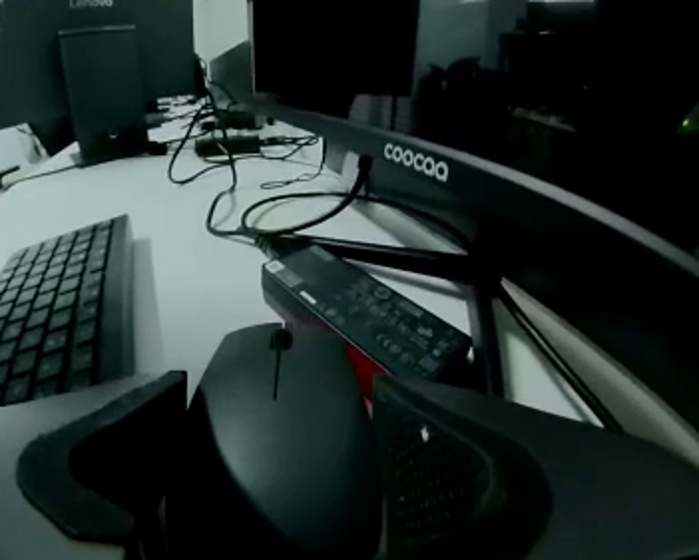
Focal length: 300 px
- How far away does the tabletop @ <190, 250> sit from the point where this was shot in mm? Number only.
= 252
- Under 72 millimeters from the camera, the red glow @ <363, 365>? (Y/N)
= N
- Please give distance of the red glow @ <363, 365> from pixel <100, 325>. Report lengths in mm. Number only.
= 149
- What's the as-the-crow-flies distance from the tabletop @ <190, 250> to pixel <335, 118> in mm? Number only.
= 177
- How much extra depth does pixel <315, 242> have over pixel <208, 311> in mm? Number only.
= 49
